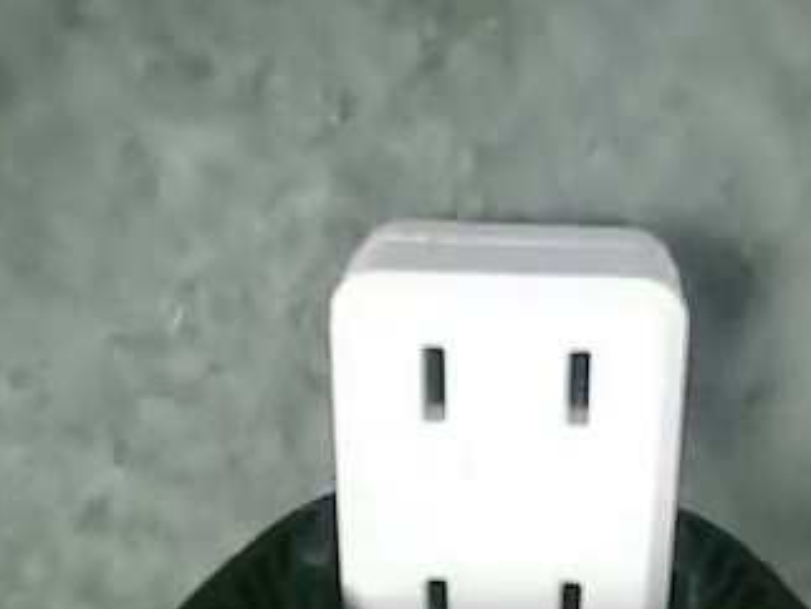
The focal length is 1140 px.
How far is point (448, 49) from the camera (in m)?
0.116
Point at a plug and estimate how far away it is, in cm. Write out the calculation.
Location: (506, 357)
Edges: (337, 504), (675, 504)
Apparent size = 675 - 337 = 338 px
Physical size ≈ 3.2 cm
Distance from the camera = focal length · physical size / apparent size = 1140 · 3.2 / 338 = 10.8 cm
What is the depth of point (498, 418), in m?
0.103
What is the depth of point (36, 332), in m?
0.125
